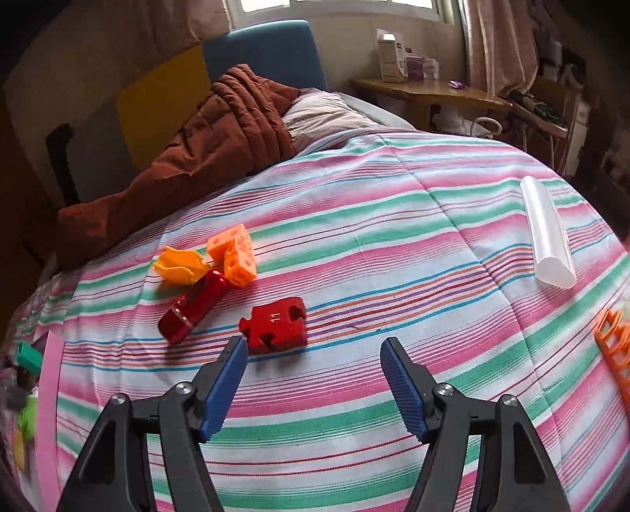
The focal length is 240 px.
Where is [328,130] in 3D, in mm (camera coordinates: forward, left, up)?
(367, -26, 252)

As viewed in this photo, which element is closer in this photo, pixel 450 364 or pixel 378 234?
pixel 450 364

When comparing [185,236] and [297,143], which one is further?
[297,143]

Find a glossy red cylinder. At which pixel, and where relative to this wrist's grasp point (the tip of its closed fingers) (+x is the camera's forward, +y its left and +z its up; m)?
(195, 305), offset (0.044, 0.094, 0.013)

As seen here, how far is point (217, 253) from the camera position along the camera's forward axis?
0.690 ft

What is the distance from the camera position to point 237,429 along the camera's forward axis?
12.6cm

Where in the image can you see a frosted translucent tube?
[547,236]

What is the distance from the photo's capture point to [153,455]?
0.111 meters

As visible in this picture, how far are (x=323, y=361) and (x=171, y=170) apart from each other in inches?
12.88

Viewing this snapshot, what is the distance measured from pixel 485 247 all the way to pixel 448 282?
6.1cm

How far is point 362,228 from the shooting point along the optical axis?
21.5 centimetres

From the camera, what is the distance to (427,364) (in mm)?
132

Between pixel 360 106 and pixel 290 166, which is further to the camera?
pixel 360 106

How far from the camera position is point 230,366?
0.093m

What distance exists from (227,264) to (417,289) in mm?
151

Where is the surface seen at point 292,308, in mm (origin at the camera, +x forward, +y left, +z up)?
(162, 14, -22)

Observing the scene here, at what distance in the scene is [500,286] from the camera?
0.149 metres

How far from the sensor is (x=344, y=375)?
0.140 m

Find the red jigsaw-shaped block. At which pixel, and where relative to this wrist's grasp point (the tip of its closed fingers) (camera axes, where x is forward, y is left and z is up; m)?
(275, 323), offset (0.026, 0.026, 0.005)

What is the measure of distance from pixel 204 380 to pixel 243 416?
0.072 m

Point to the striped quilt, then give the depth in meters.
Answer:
(393, 244), 0.198 meters

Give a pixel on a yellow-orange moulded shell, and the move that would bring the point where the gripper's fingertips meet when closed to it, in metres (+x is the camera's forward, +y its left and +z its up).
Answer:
[179, 268], offset (0.066, 0.122, 0.044)
